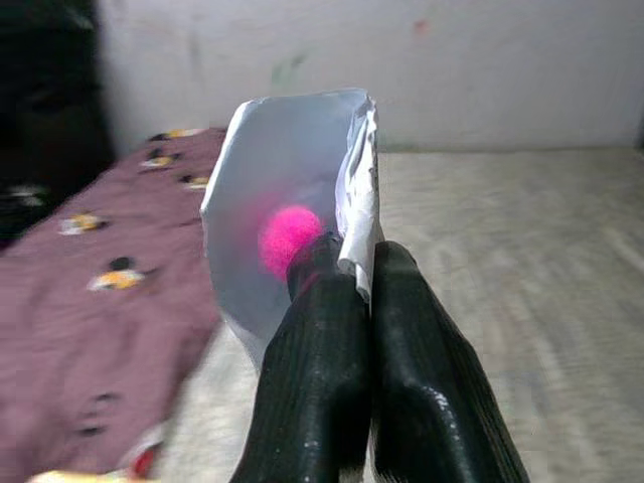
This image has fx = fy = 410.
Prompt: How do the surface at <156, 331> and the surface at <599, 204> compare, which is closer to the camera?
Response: The surface at <156, 331>.

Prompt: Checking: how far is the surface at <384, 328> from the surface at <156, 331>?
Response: 681 millimeters.

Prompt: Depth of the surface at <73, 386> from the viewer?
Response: 589 millimeters.

